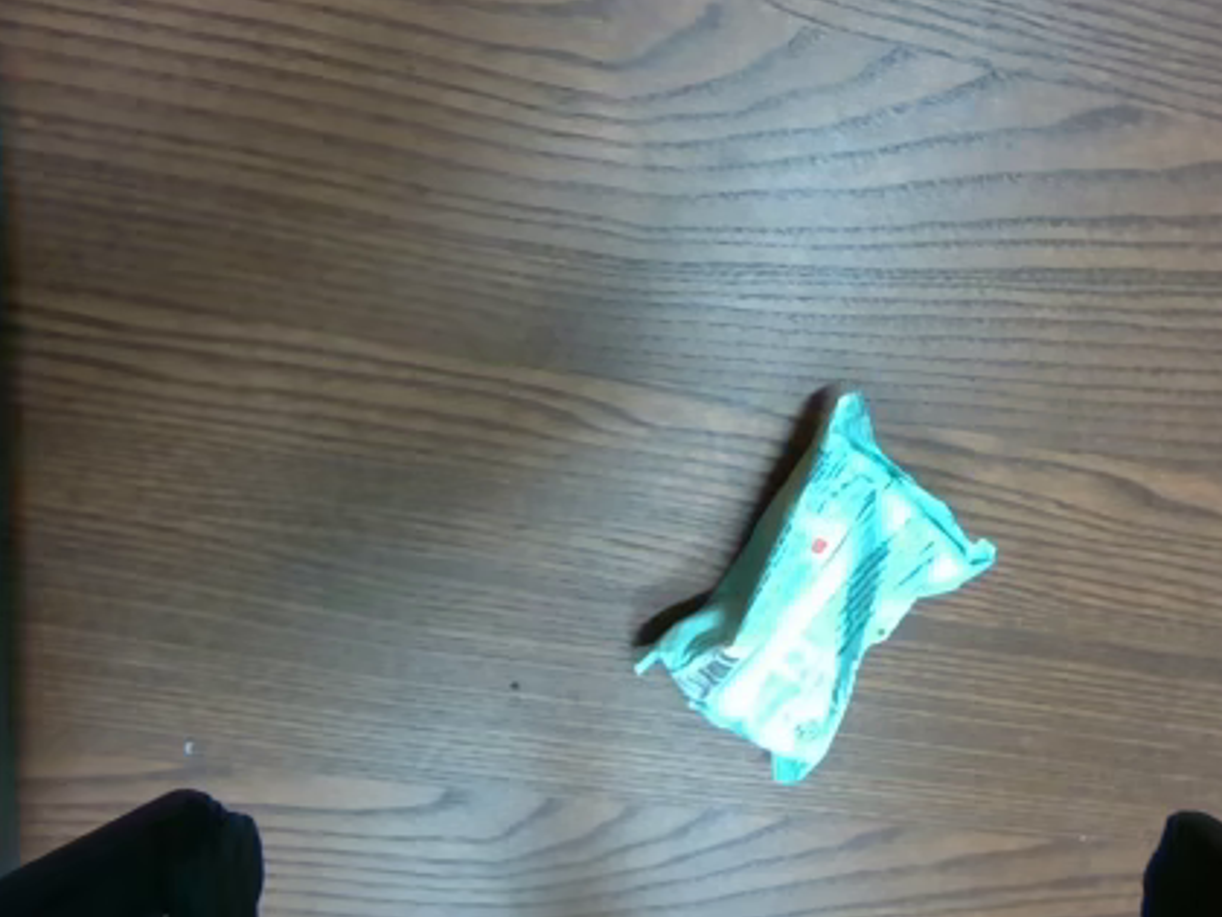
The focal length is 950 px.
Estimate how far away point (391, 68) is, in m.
0.28
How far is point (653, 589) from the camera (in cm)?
34.3
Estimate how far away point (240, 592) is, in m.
0.32
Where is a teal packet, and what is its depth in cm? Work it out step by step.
Position in the image: (859, 545)
Edges: (721, 726), (914, 481)
Size in the image = sqrt((914 - 721)**2 + (726 - 481)**2) = 312 px
Physical size ~ 11.0 cm
Depth = focal length * physical size / size in the image = 950 * 11.0 / 312 = 33.5 cm
